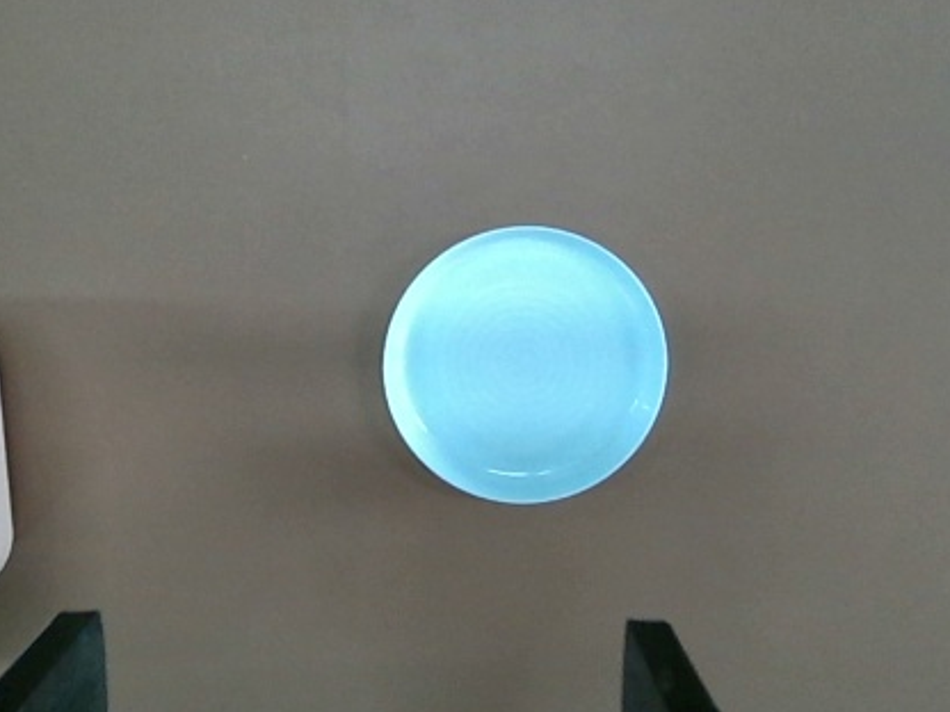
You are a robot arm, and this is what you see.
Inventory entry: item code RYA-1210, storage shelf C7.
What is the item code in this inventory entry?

RYA-1210

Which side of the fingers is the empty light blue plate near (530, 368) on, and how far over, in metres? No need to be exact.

Approximately 0.08m right.

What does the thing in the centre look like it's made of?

It looks like glossy glazed ceramic, though it could be a shiny plastic.

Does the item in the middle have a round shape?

Yes, it's round.

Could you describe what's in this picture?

A round, light blue dish with nothing on it sits near the middle of a plain brownish-grey surface. Two dark gripper tips poke in at the bottom, and part of a pale object with a rounded corner shows at the left edge.

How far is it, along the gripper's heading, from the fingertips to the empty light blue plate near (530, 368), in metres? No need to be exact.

About 0.43m, forward only.

